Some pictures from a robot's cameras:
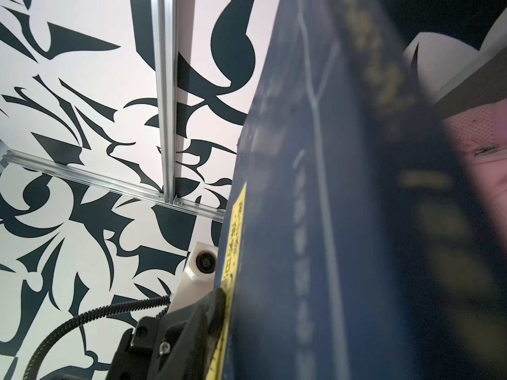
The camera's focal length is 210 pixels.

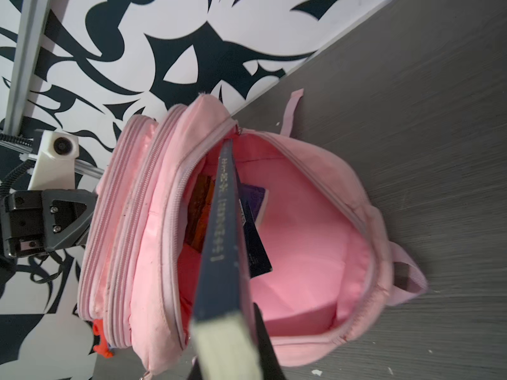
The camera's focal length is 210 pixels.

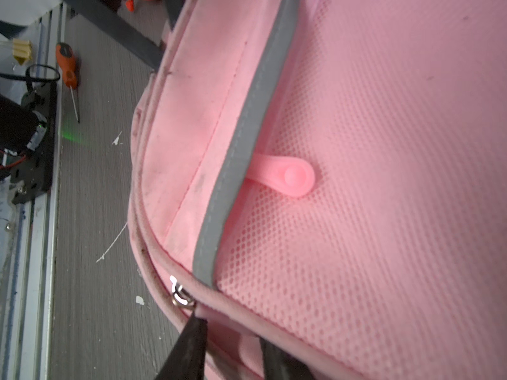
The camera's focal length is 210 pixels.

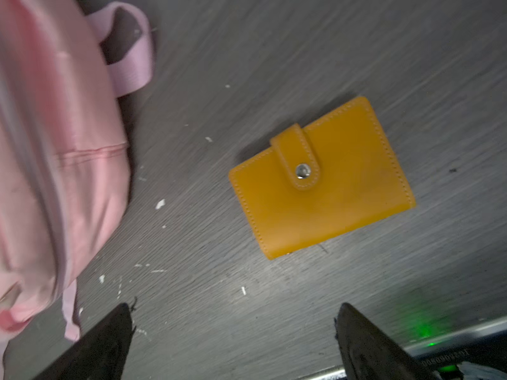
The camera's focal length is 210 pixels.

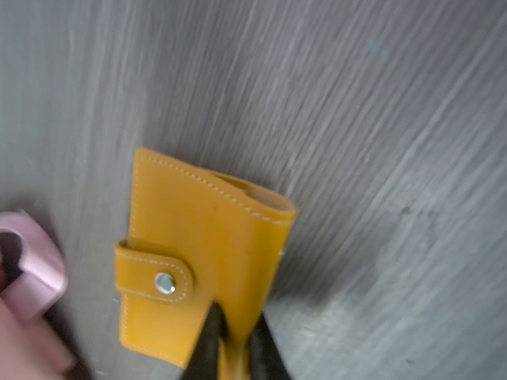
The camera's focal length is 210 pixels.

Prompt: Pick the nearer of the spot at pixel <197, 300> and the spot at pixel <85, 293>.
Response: The spot at pixel <197, 300>

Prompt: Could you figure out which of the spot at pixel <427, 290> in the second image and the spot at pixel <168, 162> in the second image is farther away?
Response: The spot at pixel <427, 290> in the second image

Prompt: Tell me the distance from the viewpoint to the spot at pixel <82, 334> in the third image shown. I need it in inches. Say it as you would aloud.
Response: Eight inches

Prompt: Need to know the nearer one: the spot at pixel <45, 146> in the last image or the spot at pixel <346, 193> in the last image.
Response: The spot at pixel <346, 193> in the last image

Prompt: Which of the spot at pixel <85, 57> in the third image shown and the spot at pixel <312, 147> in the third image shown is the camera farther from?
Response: The spot at pixel <85, 57> in the third image shown

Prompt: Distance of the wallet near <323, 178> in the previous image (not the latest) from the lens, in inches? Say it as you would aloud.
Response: Six inches

